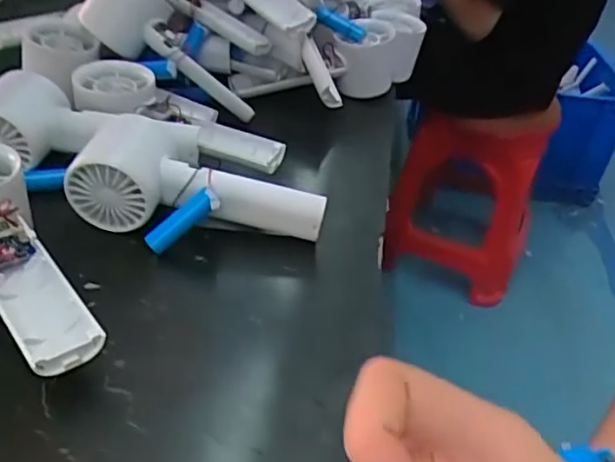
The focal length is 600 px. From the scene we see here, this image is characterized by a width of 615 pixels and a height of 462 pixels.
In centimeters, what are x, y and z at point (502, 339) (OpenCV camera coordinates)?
(62.7, 34.8, 194.2)

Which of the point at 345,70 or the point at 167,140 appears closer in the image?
the point at 167,140

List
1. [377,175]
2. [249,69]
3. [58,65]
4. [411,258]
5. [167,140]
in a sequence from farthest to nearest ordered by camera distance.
1. [411,258]
2. [377,175]
3. [249,69]
4. [58,65]
5. [167,140]

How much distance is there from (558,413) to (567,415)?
0.142ft

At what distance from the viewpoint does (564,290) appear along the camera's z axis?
6.668ft

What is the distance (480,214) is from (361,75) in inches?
51.65

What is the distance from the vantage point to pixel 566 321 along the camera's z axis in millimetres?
2063

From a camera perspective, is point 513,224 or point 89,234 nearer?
point 89,234

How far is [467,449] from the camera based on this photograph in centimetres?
18.0

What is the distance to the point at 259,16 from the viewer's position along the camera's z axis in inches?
20.67

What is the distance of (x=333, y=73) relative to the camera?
0.556 metres

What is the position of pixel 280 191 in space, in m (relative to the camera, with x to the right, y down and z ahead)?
(-0.017, -0.025, 0.381)

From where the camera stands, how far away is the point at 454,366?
176.3 cm

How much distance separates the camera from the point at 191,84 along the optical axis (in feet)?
1.641

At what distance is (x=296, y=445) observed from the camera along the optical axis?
0.277 metres

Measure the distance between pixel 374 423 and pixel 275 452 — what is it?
0.117m

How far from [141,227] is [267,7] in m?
0.242

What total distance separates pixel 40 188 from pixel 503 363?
5.987 feet

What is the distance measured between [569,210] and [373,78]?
1551 millimetres

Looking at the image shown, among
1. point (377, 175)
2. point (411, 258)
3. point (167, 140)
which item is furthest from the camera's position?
point (411, 258)

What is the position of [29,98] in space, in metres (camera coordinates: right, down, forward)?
(-0.186, -0.089, 0.404)

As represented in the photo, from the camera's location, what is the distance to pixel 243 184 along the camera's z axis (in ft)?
1.243
